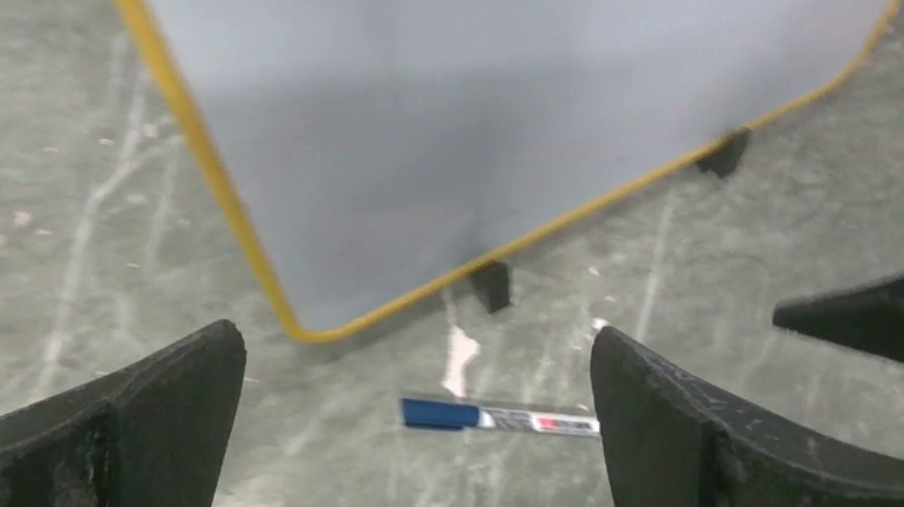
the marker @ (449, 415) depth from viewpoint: 0.316 m
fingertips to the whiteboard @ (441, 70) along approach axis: 0.087 m
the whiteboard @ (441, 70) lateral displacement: right by 0.005 m
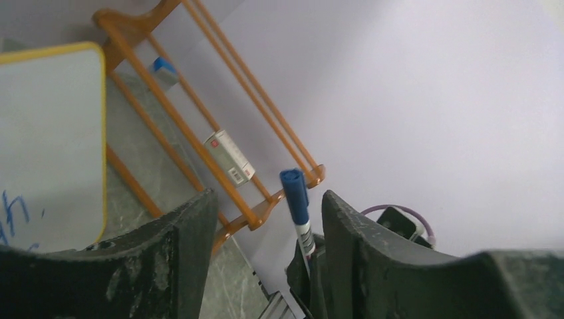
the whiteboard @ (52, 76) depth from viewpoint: 0.251 m
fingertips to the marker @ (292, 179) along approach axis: 0.009 m
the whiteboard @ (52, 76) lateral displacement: left by 0.198 m
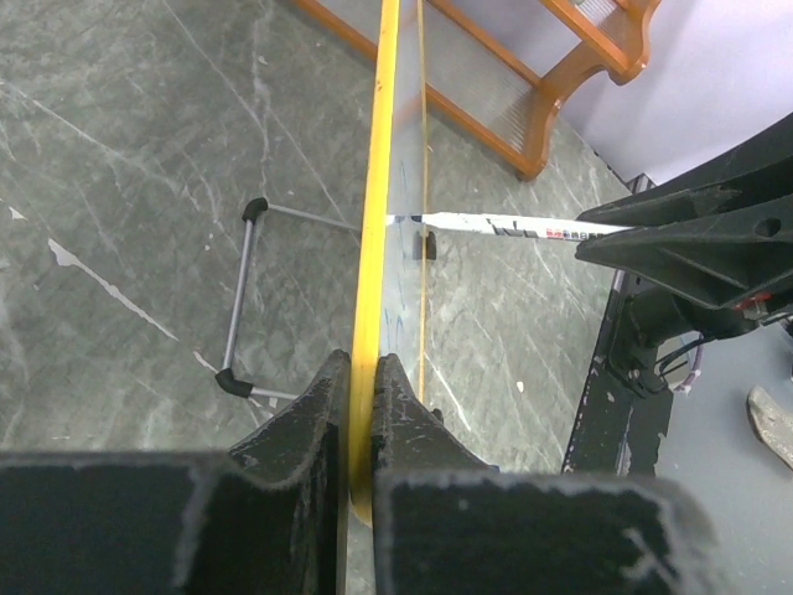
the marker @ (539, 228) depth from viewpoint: 0.260 m
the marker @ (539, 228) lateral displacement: right by 0.078 m
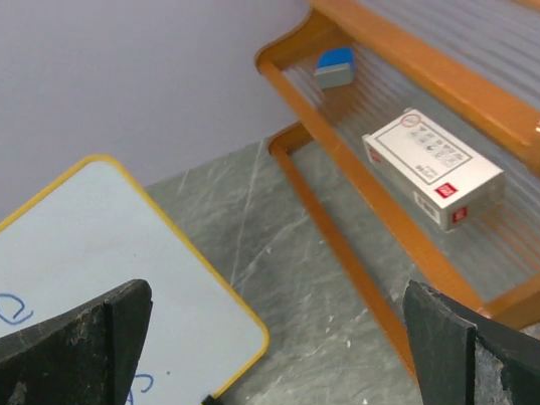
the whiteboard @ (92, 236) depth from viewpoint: 0.439 m
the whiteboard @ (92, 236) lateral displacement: left by 0.199 m
